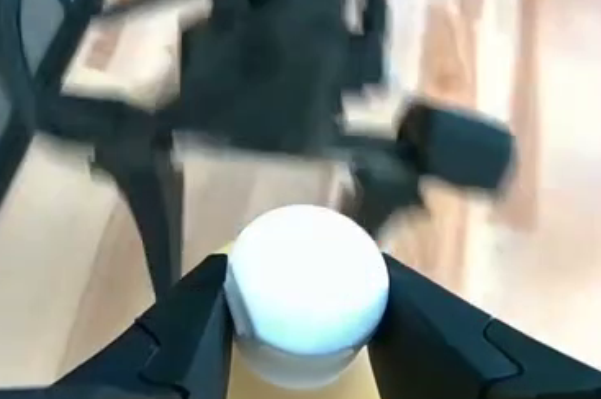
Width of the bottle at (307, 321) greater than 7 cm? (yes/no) no
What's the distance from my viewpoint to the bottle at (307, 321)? 8.6 cm
